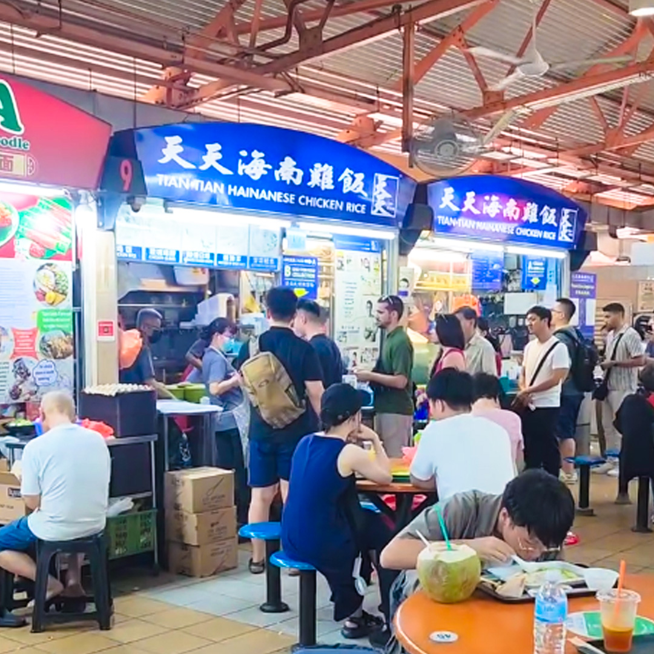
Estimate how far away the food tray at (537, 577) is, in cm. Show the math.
Edges: (478, 585), (604, 585)
Physical size ≈ 34.5 cm
Size in pixels = 604 − 478 = 126 px
Focal length ≈ 880 px
Depth = focal length × physical size ÷ size in pixels = 880 × 34.5 ÷ 126 = 241.0 cm
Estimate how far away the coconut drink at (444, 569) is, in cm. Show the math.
Edges: (416, 571), (481, 571)
Physical size ≈ 17.3 cm
Size in pixels = 481 − 416 = 65 px
Depth = focal length × physical size ÷ size in pixels = 880 × 17.3 ÷ 65 = 234.2 cm
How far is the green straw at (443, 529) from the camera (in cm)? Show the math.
Edges: (436, 504), (449, 549)
Physical size ≈ 14.3 cm
Size in pixels = √((449 − 436)² + (549 − 504)²) = 47 px
Depth = focal length × physical size ÷ size in pixels = 880 × 14.3 ÷ 47 = 267.7 cm
